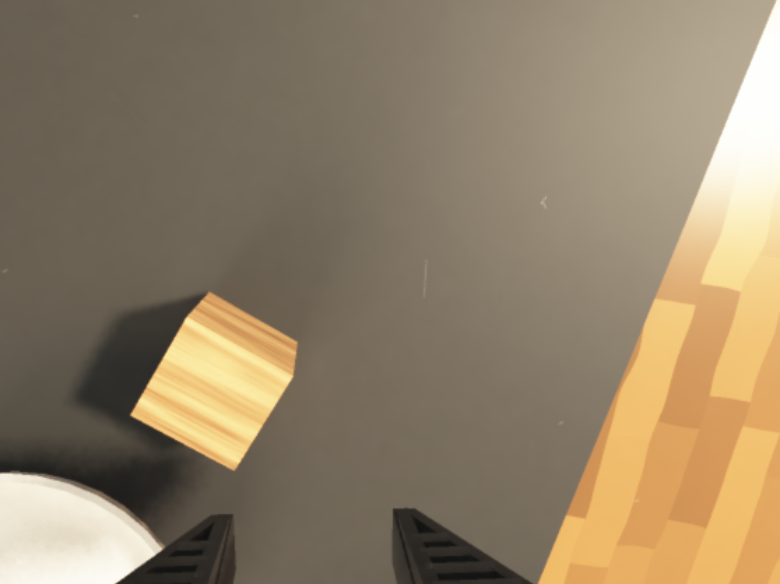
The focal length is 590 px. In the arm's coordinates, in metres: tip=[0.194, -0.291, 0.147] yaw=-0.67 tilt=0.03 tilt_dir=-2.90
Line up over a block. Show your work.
Block: pixel (218, 380)
Spot straight below the gripper: (316, 408)
Error right in the picture ≈ -0.028 m
Error up in the picture ≈ 0.025 m
Picture right, in the arm's axes = (cos(yaw), sin(yaw)) = (cos(-0.67), sin(-0.67)) = (0.784, -0.621)
Picture up, in the arm's axes = (-sin(yaw), cos(yaw)) = (0.621, 0.784)
Move = error right × picture right + error up × picture up = -0.028 × (0.784, -0.621) + 0.025 × (0.621, 0.784) = (-0.006, 0.037) m
New position = tip + move = (0.194, -0.291) + (-0.006, 0.037) = (0.188, -0.254) m
Length of the move = √((-0.006)² + 0.037²) = 0.037 m
Lined up before the move (within 0.02 m)? 0.037 ≥ 0.02, so no
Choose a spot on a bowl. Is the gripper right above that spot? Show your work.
Bowl: pixel (6, 552)
Spot straight below the gripper: (316, 408)
Error right in the picture ≈ -0.117 m
Error up in the picture ≈ -0.055 m
Picture right, in the arm's axes = (cos(yaw), sin(yaw)) = (cos(-0.67), sin(-0.67)) = (0.784, -0.621)
Picture up, in the arm's axes = (-sin(yaw), cos(yaw)) = (0.621, 0.784)
Move = error right × picture right + error up × picture up = -0.117 × (0.784, -0.621) + (-0.055) × (0.621, 0.784) = (-0.126, 0.030) m
New position = tip + move = (0.194, -0.291) + (-0.126, 0.030) = (0.068, -0.261) m
Length of the move = √((-0.126)² + 0.030²) = 0.130 m
Lined up (within 0.02 m)? 0.130 ≥ 0.02, so no
